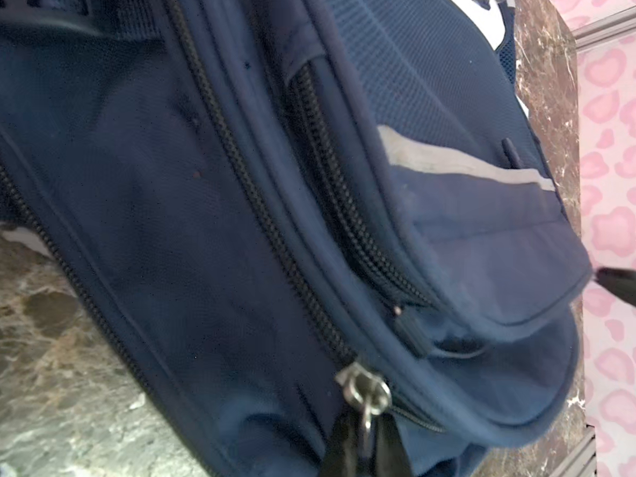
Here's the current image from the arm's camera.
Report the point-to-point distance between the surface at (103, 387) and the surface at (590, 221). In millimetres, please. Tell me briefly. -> About 824 mm apart.
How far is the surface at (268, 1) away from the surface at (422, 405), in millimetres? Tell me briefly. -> Somewhere around 95 mm.
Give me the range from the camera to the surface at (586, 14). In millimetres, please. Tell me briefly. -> That's 630 mm.
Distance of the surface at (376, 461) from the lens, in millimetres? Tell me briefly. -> Roughly 74 mm.
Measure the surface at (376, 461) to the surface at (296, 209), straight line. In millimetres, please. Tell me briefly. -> Roughly 52 mm in a straight line.
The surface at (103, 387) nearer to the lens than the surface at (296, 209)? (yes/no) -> No
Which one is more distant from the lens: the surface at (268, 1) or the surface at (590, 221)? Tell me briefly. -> I think the surface at (590, 221).
